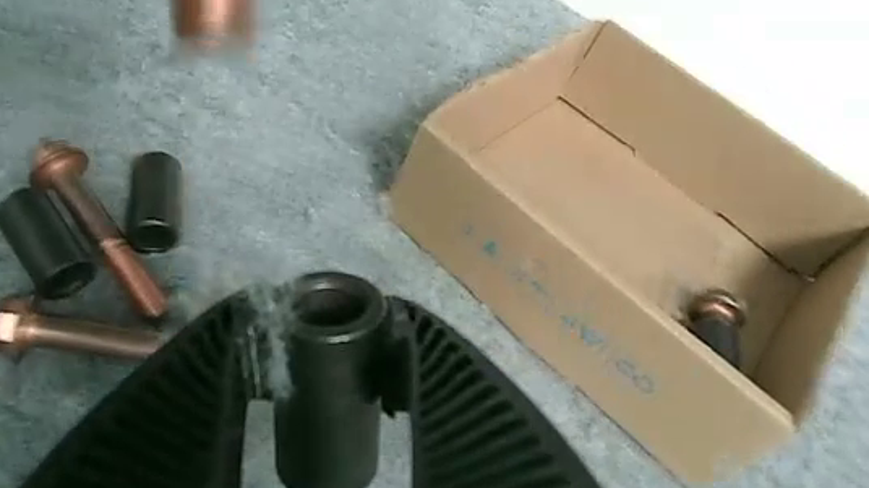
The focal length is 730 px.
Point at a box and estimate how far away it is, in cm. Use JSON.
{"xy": [589, 187], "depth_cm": 36.8}
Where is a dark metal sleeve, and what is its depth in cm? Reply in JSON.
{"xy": [55, 263], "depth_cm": 23.4}
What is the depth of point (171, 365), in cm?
10.4
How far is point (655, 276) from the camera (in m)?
0.340
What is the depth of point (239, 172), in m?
0.294
